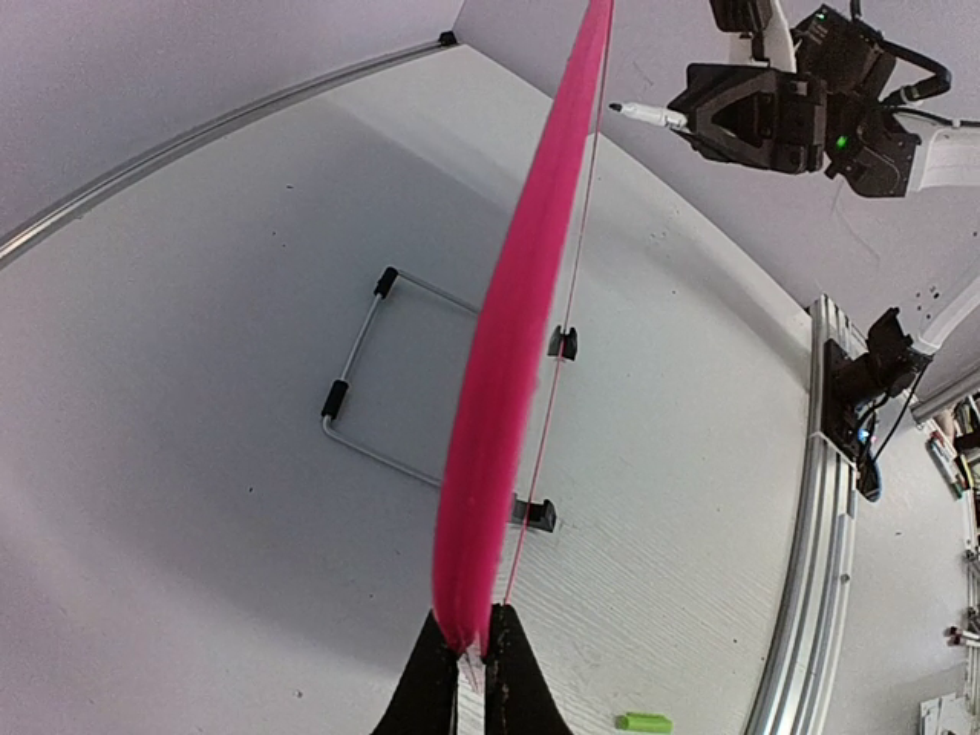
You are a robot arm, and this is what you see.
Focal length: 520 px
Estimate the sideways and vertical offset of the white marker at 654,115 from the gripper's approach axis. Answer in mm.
right by 90 mm and up by 98 mm

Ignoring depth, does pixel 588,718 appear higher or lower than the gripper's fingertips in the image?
lower

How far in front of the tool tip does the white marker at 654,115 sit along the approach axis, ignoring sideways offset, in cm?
20.5 cm

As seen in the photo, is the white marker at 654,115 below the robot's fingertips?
no

